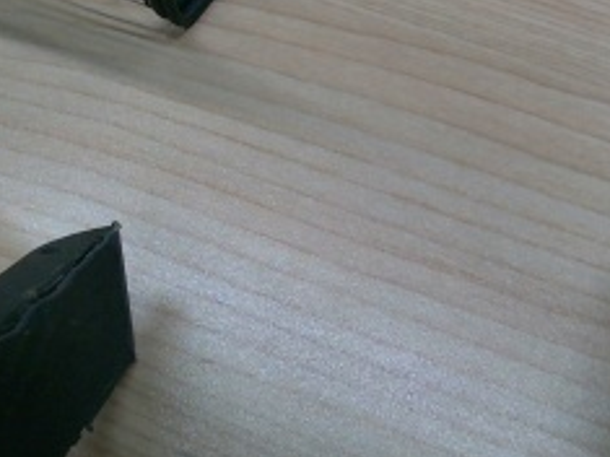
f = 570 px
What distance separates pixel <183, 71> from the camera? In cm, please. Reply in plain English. Pixel <183, 71> has a depth from the camera of 12.5 cm.
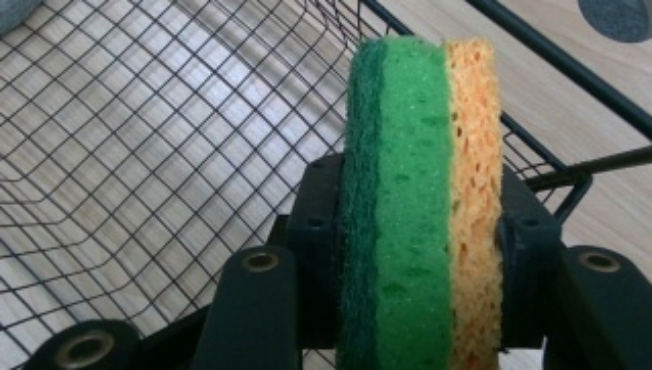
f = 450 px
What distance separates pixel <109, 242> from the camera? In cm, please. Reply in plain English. Pixel <109, 242> has a depth from the camera of 20.1 cm.
